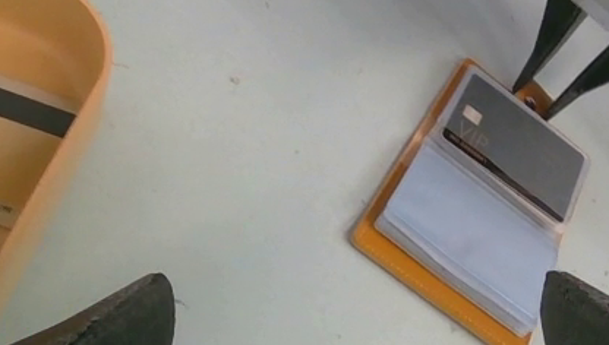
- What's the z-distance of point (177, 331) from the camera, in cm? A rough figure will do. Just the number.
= 25
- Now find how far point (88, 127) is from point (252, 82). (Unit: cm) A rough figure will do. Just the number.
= 9
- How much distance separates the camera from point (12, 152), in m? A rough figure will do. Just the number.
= 0.26
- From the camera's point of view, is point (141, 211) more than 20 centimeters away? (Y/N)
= Y
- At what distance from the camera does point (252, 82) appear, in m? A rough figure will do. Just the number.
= 0.32
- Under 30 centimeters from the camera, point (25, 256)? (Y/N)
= Y
